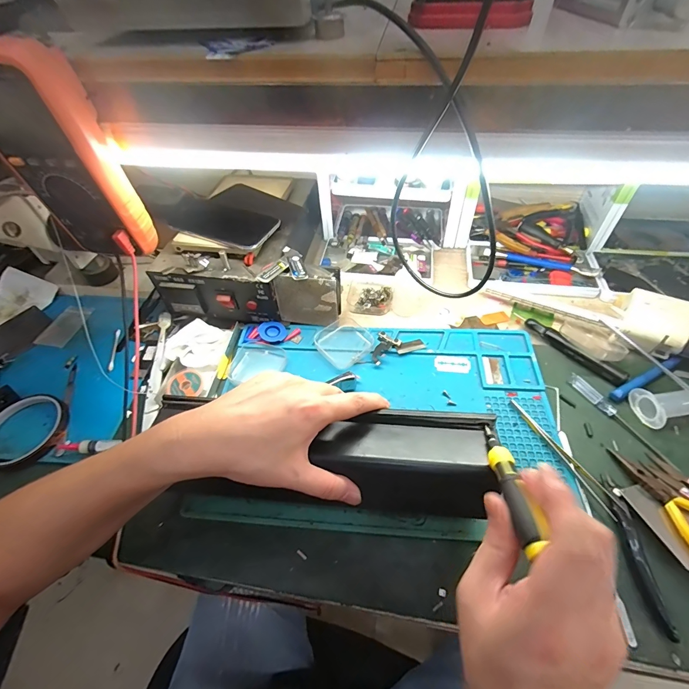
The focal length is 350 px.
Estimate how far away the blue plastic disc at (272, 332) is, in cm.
47.3
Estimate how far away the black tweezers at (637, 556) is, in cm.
30.1
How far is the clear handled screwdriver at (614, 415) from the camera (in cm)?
37.7
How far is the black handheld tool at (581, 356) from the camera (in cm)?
43.2
